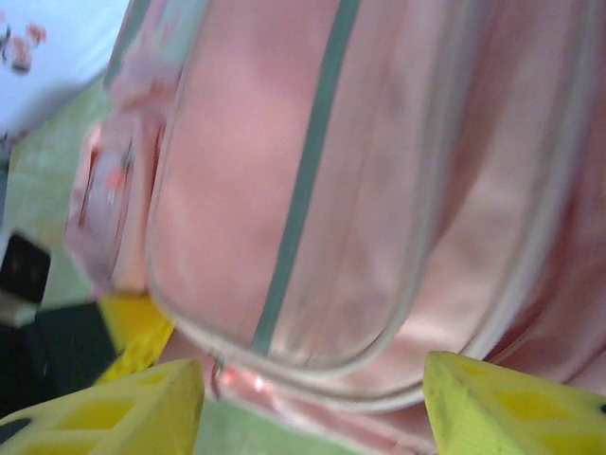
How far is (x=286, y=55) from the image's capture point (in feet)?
0.551

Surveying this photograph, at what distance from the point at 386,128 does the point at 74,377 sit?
197mm

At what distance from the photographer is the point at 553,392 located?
6.8 cm

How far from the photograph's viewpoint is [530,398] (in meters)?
0.070

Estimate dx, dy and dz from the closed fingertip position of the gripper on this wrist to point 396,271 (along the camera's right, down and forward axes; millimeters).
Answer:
(31, -21, 39)

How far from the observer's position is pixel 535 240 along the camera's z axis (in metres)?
0.122

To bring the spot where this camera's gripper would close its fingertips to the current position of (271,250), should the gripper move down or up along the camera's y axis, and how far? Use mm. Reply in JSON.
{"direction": "up", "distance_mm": 27}

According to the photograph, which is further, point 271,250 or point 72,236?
point 72,236

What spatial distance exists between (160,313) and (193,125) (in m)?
0.113

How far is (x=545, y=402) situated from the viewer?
0.225 feet

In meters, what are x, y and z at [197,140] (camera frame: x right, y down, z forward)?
(-0.056, -0.045, 0.191)

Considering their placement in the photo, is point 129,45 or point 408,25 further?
point 129,45

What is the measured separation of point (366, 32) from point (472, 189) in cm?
7.3

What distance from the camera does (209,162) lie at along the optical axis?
0.185m

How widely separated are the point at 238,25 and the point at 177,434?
0.183m

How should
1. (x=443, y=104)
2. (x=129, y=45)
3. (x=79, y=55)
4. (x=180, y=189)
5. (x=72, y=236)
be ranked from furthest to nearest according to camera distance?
(x=79, y=55) → (x=72, y=236) → (x=129, y=45) → (x=180, y=189) → (x=443, y=104)

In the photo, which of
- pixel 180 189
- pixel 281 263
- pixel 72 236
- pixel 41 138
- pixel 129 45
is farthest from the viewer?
pixel 41 138

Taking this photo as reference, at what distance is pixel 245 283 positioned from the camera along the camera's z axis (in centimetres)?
16.6

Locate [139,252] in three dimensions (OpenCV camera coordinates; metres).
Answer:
(-0.097, 0.014, 0.214)

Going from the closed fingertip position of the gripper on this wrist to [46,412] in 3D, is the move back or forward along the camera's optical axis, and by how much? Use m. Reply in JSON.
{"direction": "back", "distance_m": 0.027}

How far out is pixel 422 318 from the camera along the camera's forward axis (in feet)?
0.461

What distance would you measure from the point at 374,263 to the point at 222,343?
0.266ft

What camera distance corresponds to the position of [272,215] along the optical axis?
164 mm

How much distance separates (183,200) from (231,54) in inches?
3.08

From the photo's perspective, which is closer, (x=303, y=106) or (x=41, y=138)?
(x=303, y=106)

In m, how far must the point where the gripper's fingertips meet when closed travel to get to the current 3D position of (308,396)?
0.085

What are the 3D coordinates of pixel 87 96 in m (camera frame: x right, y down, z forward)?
(-0.302, -0.182, 0.505)
